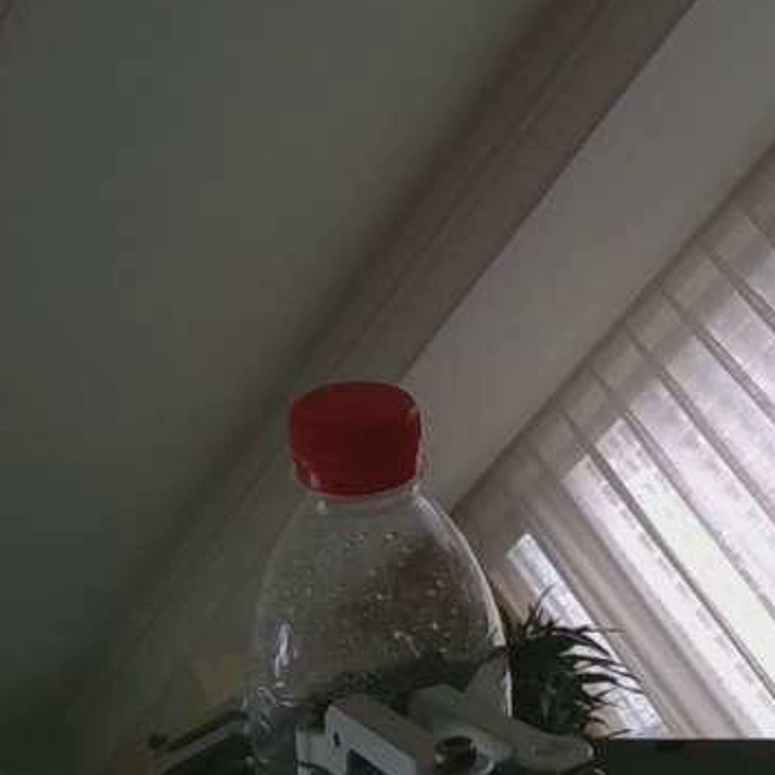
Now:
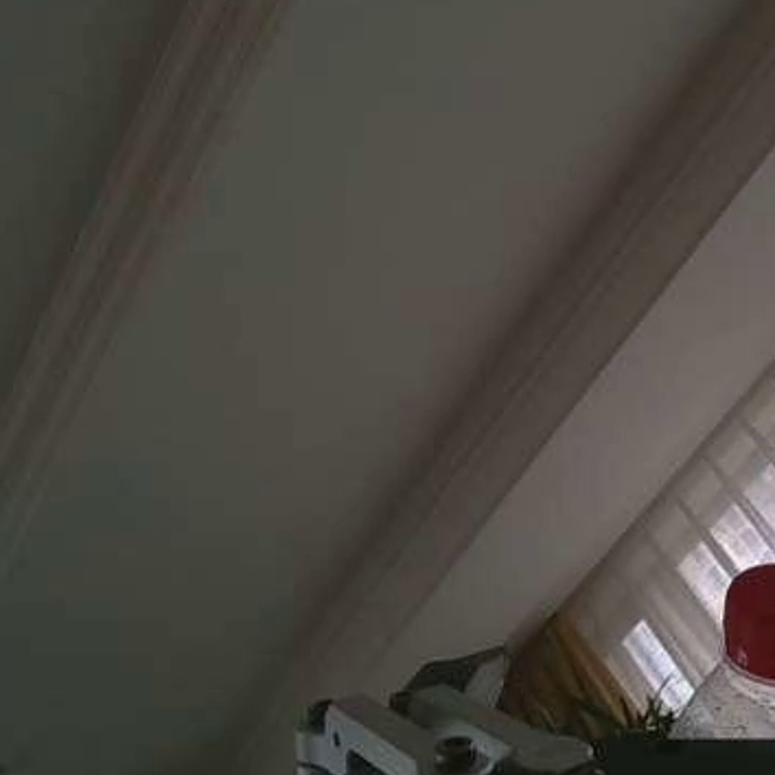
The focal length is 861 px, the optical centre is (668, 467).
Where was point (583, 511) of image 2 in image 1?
[464, 422]
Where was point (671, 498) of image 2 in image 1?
[555, 410]
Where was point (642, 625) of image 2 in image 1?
[527, 537]
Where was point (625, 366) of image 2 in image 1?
[505, 273]
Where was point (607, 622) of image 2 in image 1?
[492, 535]
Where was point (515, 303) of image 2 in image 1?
[388, 201]
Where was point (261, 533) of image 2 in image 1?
[114, 440]
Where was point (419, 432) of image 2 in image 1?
[286, 336]
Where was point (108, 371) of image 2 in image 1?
out of view
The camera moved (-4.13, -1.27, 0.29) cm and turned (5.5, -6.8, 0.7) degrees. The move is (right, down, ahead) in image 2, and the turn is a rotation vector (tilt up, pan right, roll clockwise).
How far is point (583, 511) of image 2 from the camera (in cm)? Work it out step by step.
In image 1: (464, 422)
Lens distortion: small
Without the rotation = (464, 422) rotated by (-5.5, 6.8, -0.7) degrees = (570, 507)
Parallax in x = 570 − 583 = -13 px
Pixels from centre = 570 − 668 = -98 px
Depth = (focal length × move right − pixels from centre × move ahead) ÷ parallax = (861 × (-4.13) − (-98) × 0.29) ÷ (-13) = (-3555.93 − (-28.42)) ÷ (-13) = -3527.51 ÷ (-13) = 271.3 cm
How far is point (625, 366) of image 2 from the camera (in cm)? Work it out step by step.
In image 1: (505, 273)
Lens distortion: small
Without the rotation = (505, 273) rotated by (-5.5, 6.8, -0.7) degrees = (609, 362)
Parallax in x = 609 − 625 = -16 px
Pixels from centre = 609 − 668 = -59 px
Depth = (focal length × move right − pixels from centre × move ahead) ÷ parallax = (861 × (-4.13) − (-59) × 0.29) ÷ (-16) = (-3555.93 − (-17.11)) ÷ (-16) = -3538.82 ÷ (-16) = 221.2 cm
